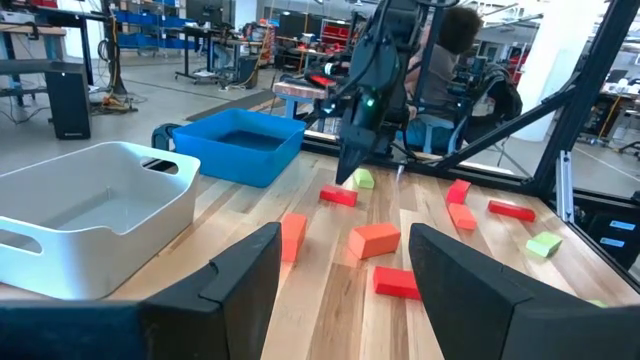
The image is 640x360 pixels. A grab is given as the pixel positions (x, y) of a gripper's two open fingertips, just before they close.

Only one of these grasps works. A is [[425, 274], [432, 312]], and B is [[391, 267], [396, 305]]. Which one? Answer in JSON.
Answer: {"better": "B", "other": "misses"}

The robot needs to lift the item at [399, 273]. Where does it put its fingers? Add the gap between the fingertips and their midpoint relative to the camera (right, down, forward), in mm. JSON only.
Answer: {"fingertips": [[361, 275], [423, 293]], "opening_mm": 71, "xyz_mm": [79, 115, 366]}

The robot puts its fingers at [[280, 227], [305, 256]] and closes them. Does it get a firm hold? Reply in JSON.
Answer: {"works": true}

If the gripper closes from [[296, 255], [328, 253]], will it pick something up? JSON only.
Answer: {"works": false, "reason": "finger_hits_object"}

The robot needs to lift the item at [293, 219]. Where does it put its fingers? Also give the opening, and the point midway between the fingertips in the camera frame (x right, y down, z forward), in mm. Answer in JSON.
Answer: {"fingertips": [[276, 241], [310, 243]], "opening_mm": 44, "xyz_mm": [-36, 74, 407]}

